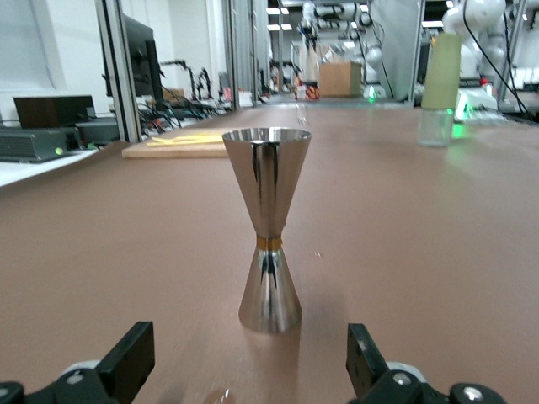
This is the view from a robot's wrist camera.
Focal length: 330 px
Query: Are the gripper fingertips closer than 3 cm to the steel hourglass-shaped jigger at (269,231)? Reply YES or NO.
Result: NO
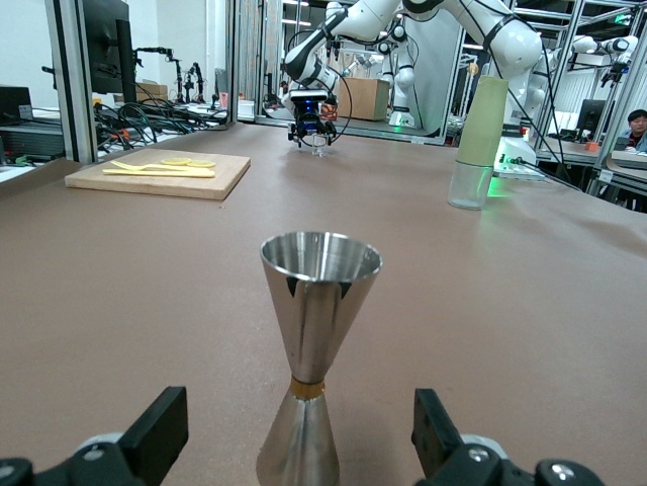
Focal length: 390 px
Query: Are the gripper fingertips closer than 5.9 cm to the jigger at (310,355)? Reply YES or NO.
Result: YES
